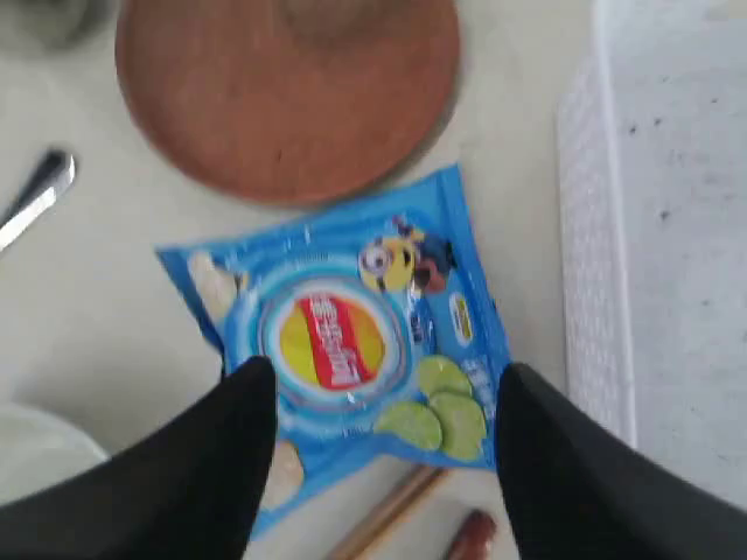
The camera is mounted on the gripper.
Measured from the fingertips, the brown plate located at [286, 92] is 19 cm away.
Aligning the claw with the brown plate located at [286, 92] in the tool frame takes 4 cm left and 5 cm up.
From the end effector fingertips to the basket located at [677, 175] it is 20 cm.
